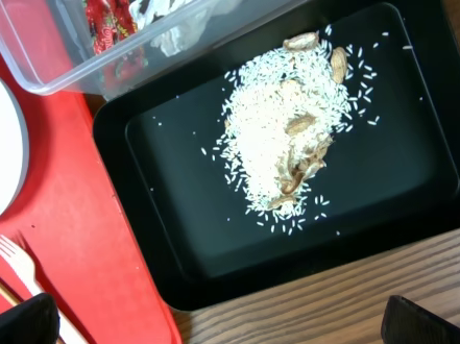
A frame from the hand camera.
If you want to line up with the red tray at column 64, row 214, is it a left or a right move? left
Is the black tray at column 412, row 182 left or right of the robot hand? right
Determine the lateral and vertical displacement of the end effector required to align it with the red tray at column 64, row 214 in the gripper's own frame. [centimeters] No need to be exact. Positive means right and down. (-16, 9)
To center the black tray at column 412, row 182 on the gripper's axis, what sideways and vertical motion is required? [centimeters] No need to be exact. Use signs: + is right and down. (15, 4)
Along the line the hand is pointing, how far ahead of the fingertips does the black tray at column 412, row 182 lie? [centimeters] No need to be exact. 18
